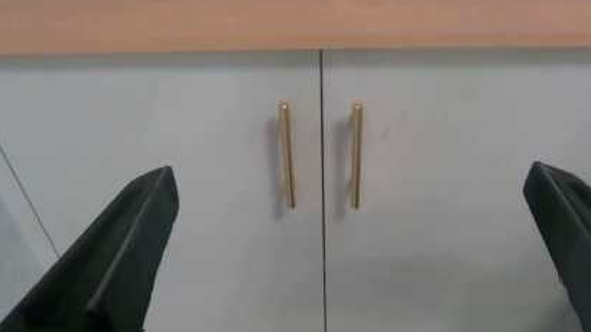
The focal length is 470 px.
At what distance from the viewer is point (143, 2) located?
0.59 m

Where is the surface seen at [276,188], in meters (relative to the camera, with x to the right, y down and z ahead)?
(-0.024, 0.030, 0.619)

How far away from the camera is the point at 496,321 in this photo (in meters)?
0.77

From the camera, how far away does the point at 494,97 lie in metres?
0.52

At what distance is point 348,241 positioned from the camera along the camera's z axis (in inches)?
26.46

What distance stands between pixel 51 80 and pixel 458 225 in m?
0.54

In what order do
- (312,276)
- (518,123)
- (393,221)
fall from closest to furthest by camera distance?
(518,123)
(393,221)
(312,276)

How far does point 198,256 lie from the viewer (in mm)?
707

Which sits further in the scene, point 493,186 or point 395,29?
point 493,186

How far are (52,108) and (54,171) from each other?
0.317ft

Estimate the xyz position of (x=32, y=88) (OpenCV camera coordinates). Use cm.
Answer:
(-29.4, -8.6, 55.2)

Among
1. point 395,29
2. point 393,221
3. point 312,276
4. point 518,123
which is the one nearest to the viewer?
point 395,29

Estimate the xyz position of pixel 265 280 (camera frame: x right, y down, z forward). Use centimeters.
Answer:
(-4.7, 17.9, 73.2)

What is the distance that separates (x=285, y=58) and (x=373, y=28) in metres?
0.10

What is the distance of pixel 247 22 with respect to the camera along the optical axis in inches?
20.40

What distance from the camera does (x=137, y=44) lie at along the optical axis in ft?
1.64

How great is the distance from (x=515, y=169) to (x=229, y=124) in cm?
35.5

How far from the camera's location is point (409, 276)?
2.336ft

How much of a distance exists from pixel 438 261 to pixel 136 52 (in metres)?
0.49

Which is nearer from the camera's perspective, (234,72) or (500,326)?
(234,72)

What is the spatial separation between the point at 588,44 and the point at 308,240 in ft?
1.35

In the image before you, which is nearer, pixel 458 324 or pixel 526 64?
pixel 526 64

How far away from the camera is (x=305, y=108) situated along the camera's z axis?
545mm
